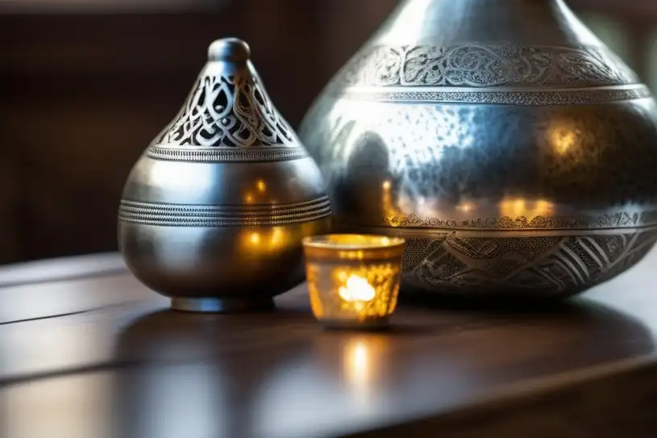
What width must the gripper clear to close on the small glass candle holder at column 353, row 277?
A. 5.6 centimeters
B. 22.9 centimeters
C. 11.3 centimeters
A

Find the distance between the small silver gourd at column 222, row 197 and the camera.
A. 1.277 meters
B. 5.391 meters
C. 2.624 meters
A

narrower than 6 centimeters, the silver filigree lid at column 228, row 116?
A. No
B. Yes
A

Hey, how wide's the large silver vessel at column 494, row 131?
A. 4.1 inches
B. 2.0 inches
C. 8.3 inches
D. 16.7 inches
C

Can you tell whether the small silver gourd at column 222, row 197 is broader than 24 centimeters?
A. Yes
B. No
B

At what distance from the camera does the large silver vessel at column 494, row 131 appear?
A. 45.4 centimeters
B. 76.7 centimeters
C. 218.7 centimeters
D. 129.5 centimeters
D

